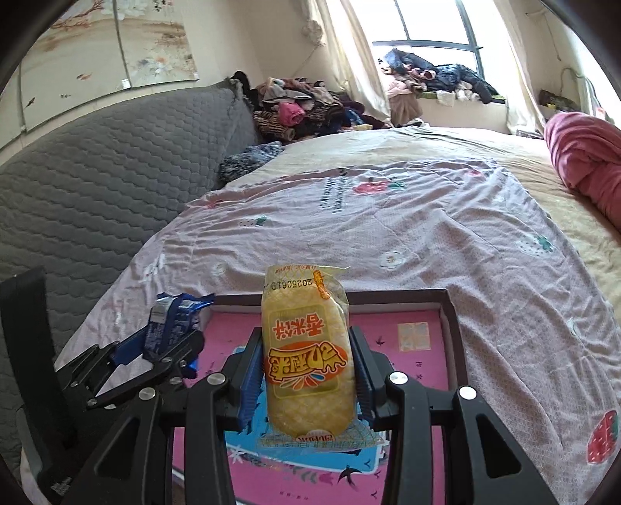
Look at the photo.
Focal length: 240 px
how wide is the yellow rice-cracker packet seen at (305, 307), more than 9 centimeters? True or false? false
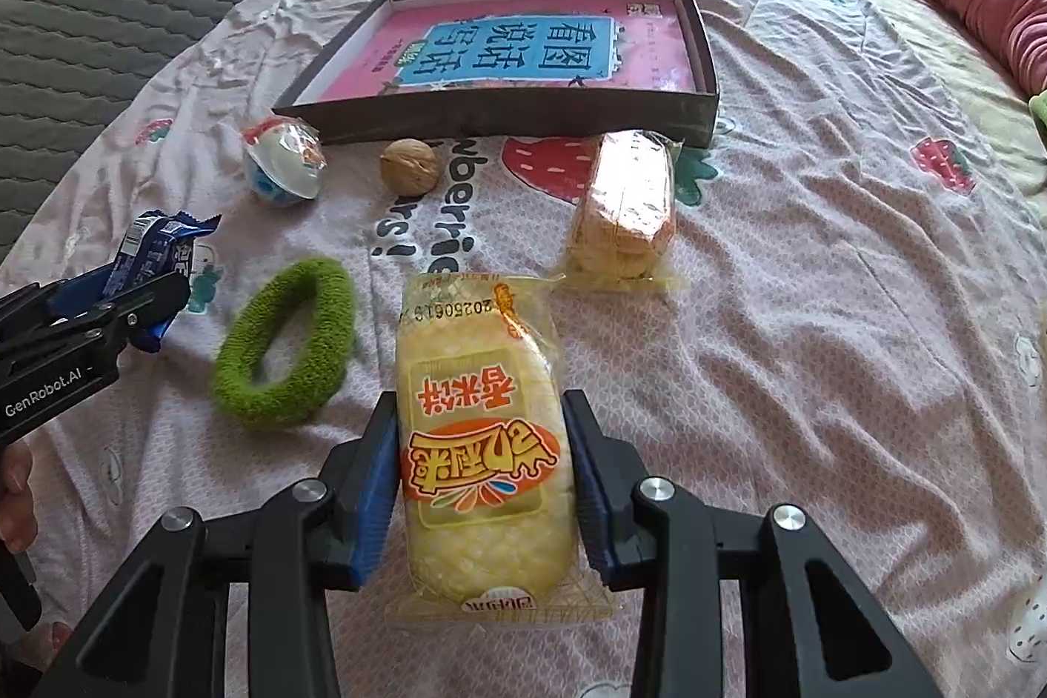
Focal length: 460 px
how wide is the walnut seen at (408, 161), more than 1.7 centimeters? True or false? true
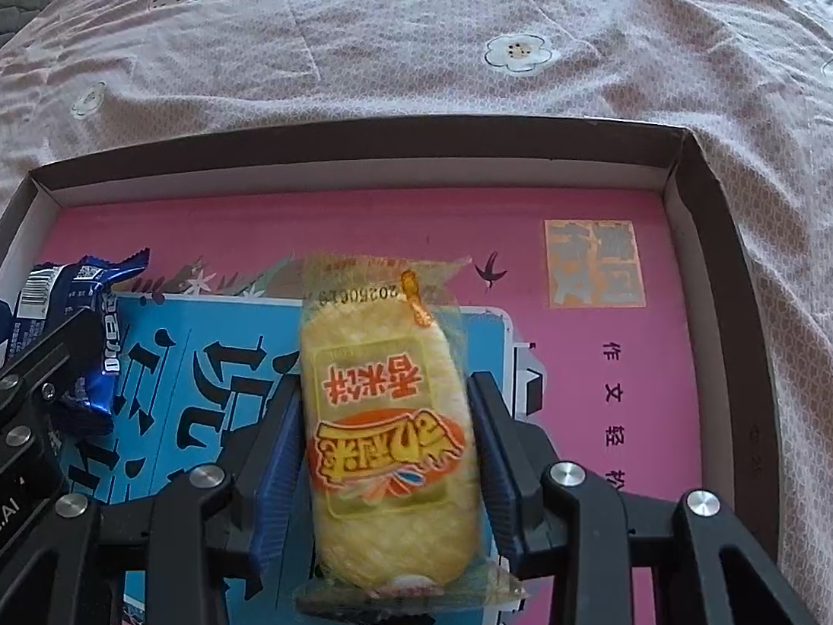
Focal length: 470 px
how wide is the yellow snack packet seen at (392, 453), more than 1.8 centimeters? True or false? true
